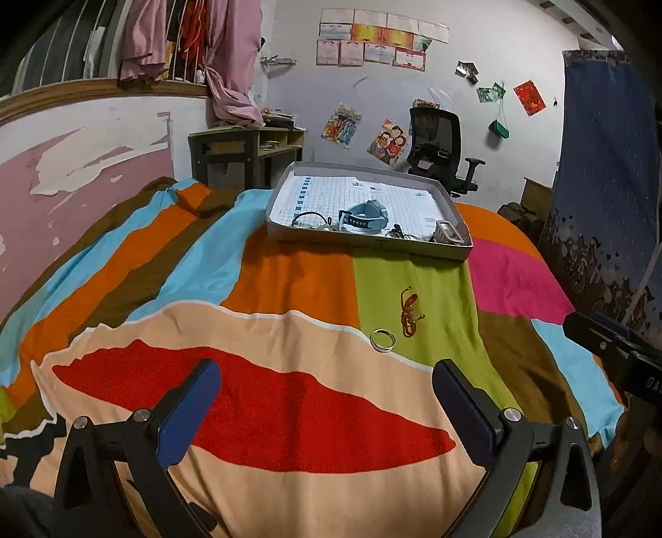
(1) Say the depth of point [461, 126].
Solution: Measured from the camera, point [461, 126] is 68.1 inches away.
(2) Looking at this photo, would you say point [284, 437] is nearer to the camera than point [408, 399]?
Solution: Yes
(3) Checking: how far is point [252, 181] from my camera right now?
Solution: The distance from the camera to point [252, 181] is 45.6 inches.
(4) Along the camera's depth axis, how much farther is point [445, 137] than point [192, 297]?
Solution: The additional distance from the camera to point [445, 137], beyond point [192, 297], is 40.9 inches.
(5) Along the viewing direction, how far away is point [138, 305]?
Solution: Point [138, 305] appears at a camera distance of 14.7 inches.
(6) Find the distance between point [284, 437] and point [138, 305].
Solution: From point [284, 437] to point [138, 305] it is 14.6 inches.
